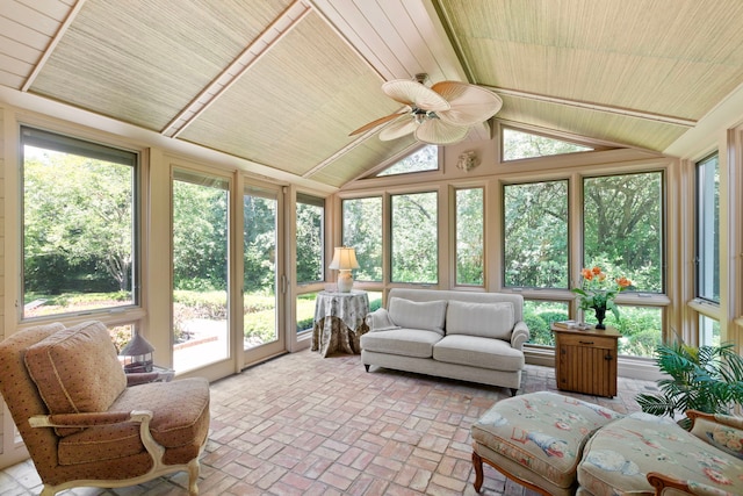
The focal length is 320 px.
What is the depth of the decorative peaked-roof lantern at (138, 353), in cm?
259.6
